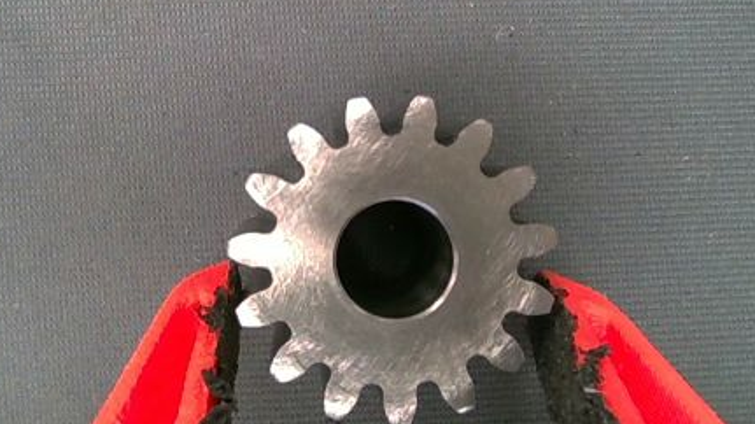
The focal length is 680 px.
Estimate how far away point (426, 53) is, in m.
0.110
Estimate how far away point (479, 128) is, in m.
0.095
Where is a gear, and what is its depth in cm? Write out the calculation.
Location: (395, 260)
Opposite edges: (273, 374), (483, 173)
Apparent size = √((483 - 273)² + (374 - 173)²) = 291 px
True size ≈ 4.0 cm
Distance from the camera = focal length × true size / apparent size = 680 × 4.0 / 291 = 9.3 cm
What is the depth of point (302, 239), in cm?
9.5
